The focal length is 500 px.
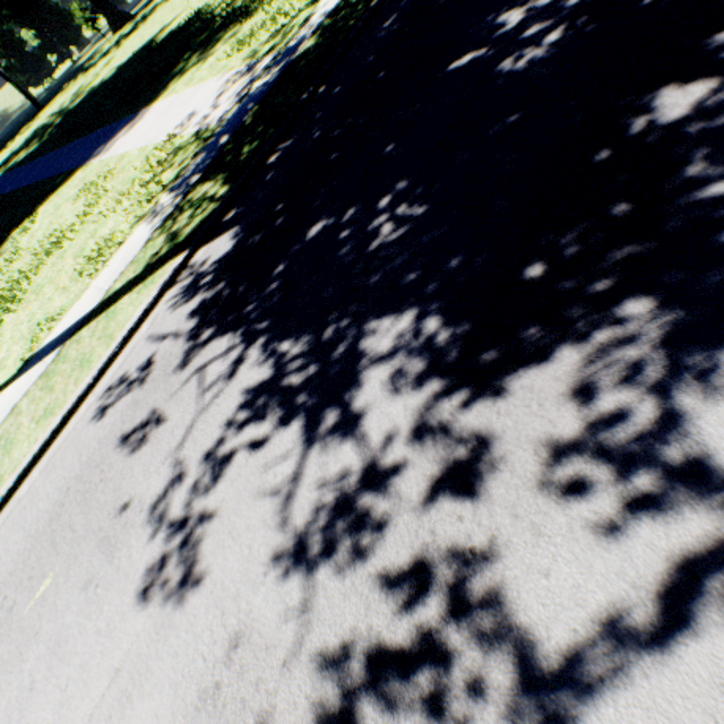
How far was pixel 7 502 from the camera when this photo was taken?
7744mm

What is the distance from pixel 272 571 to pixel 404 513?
1290 mm

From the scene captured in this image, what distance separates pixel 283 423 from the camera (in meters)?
5.24

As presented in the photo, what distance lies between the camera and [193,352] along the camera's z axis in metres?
7.04

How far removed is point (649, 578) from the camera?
2935 mm

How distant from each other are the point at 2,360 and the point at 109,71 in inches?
1449

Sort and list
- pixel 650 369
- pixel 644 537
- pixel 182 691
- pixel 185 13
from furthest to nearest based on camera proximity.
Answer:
pixel 185 13, pixel 182 691, pixel 650 369, pixel 644 537

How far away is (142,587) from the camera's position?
5135mm

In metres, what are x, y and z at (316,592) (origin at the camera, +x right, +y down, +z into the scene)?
(-0.35, 1.74, 4.04)

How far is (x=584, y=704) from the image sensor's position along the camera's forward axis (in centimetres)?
283

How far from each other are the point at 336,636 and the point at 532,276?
3.25 metres

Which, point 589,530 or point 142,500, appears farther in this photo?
point 142,500

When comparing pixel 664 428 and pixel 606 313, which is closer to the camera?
pixel 664 428

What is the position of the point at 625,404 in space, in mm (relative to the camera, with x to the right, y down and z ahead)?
(1780, 272, 3462)

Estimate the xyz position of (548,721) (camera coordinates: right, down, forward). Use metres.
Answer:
(0.99, 1.90, 2.88)

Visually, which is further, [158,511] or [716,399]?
[158,511]

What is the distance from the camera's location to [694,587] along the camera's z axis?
110 inches

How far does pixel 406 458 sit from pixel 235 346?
10.5ft

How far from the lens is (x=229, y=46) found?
57.3 feet

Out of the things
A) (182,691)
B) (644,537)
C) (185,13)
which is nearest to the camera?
(644,537)

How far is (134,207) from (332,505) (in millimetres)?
11290

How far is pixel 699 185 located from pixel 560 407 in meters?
2.20

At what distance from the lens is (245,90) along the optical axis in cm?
1299
